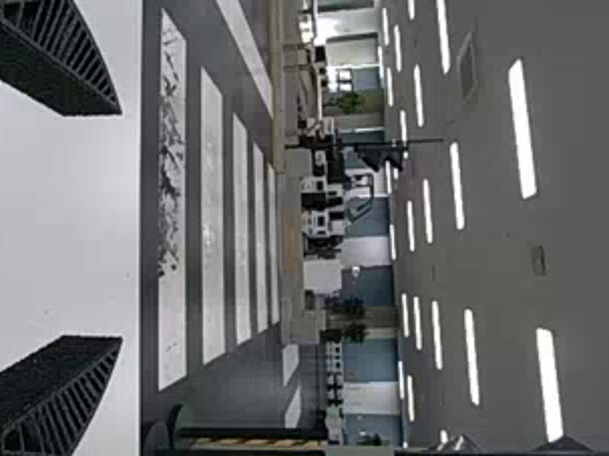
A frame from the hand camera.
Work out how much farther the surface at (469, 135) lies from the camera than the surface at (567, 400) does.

2.3 metres

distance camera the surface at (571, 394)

3.4 metres

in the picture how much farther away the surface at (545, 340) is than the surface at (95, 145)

3.3 metres

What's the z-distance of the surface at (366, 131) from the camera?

12.8 metres

